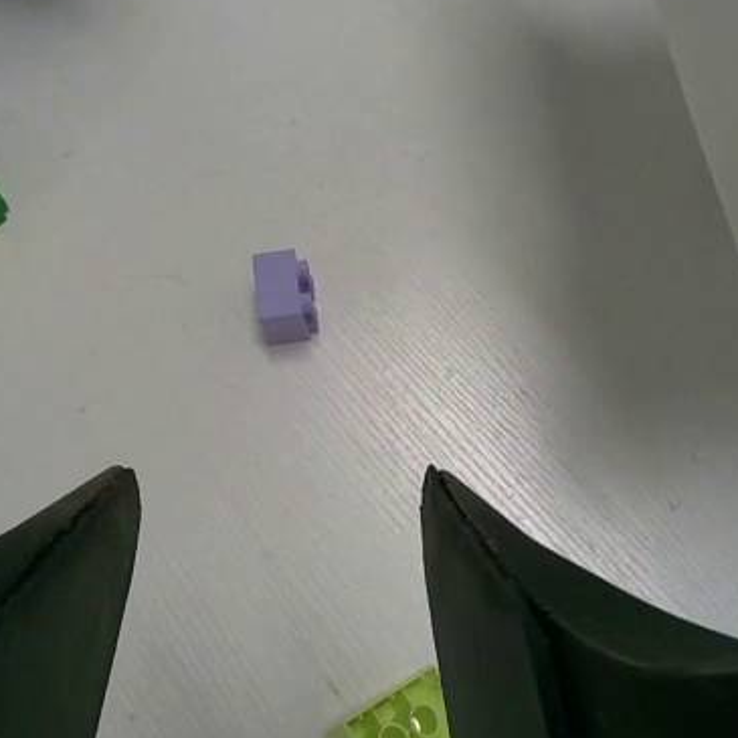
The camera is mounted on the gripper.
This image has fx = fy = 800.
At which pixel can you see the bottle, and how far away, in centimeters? This photo doesn't show any bottle.
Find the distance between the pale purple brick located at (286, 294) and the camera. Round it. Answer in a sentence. Its depth is about 34 cm.
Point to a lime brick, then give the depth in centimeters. (399, 736), 29 cm
